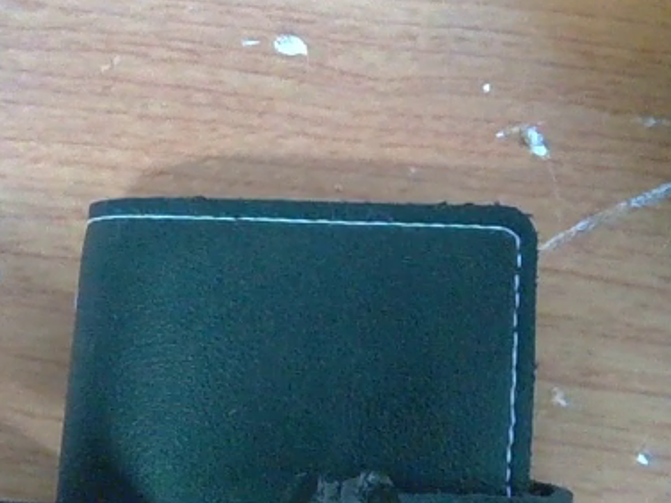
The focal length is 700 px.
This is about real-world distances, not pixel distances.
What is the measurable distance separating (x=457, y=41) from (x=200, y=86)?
0.049m

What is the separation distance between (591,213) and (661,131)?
2.0 cm

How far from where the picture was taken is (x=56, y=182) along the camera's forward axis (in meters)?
0.134

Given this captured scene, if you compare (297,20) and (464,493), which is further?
(297,20)

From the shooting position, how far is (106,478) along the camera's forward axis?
108 millimetres

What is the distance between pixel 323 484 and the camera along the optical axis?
0.087m

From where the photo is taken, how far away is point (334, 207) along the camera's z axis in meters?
0.109

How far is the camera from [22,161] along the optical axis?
0.135m

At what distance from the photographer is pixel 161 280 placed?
110 millimetres

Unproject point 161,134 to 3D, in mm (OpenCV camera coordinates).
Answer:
(-33, -22, 133)

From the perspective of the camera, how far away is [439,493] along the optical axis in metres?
0.101

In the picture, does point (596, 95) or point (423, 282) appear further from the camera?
point (596, 95)

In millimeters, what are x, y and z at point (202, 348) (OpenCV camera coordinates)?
(-20, 15, 107)

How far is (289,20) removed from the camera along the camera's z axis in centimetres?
13.4

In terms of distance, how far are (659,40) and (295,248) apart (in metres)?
0.078

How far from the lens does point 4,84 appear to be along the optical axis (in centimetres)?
13.7

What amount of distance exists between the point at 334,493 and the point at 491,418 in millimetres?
28

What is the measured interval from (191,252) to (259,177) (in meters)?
0.027

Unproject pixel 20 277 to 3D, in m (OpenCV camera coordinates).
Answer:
(-0.060, 0.005, 0.132)

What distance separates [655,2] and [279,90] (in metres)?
0.071
